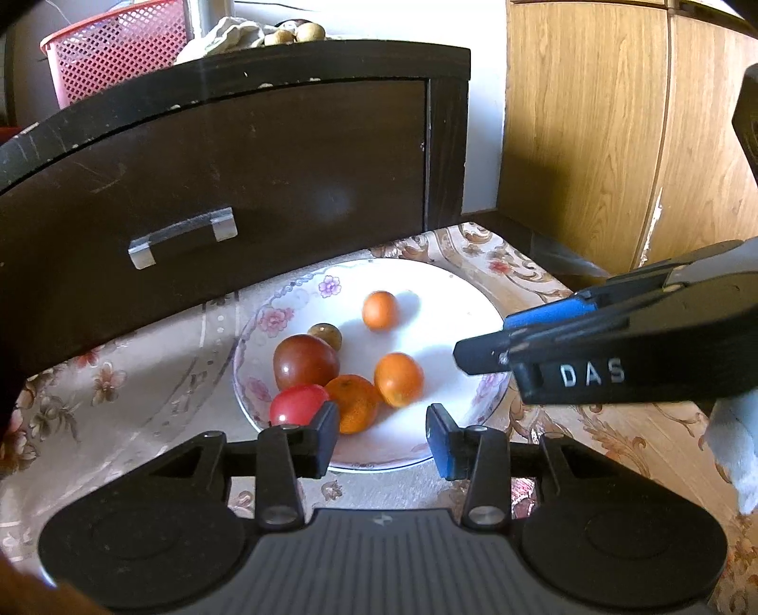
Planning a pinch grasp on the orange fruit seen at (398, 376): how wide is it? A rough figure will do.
29 mm
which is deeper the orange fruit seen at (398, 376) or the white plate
the white plate
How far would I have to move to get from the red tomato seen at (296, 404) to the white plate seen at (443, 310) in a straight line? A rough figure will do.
143 mm
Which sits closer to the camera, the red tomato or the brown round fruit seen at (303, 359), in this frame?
the red tomato
